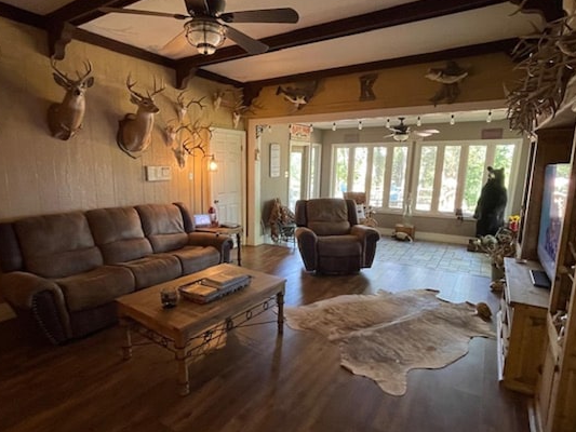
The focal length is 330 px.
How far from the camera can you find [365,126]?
790 cm

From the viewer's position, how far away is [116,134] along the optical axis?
12.9 ft

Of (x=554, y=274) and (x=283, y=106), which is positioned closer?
(x=554, y=274)

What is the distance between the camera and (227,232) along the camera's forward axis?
184 inches

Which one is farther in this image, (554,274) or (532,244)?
(532,244)

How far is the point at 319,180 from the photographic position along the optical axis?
8.86 m

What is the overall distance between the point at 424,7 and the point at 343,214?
9.74 ft

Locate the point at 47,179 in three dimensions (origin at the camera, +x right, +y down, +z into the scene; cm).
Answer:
(-246, -37, 333)

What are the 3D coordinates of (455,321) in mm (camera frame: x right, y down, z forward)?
(1625, 1028, 3243)

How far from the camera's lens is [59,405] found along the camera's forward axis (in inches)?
77.6

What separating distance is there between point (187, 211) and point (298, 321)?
229cm

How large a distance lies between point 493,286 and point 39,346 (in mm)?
4774

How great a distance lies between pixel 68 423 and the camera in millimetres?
1833

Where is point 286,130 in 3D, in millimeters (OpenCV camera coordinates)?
(-32, -1791, 6997)

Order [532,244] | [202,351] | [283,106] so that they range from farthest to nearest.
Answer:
[283,106] → [532,244] → [202,351]

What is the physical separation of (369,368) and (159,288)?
1.72 meters

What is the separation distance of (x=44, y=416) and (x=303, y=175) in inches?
271

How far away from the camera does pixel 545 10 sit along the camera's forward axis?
2.48 meters

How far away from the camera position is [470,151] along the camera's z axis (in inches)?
272

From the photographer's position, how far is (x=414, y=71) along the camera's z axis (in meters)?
4.33

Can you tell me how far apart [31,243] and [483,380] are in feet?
12.7

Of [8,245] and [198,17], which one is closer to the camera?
[198,17]

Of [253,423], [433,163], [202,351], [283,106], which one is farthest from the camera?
[433,163]
